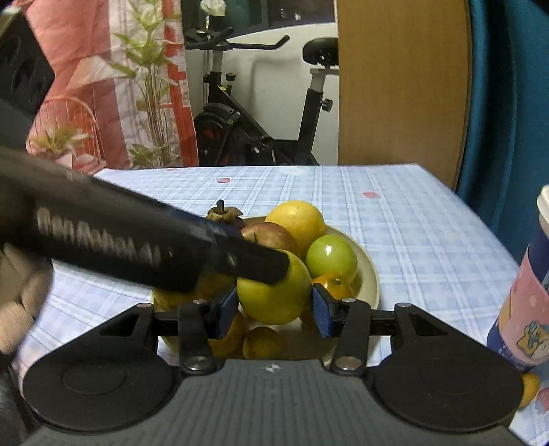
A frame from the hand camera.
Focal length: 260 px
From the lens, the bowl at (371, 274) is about 20.6 cm away.
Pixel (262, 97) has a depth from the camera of 134.7 cm.
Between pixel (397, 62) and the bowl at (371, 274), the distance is 48.8 cm.
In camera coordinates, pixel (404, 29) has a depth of 36.8 cm.
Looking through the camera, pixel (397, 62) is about 42.3 cm away.
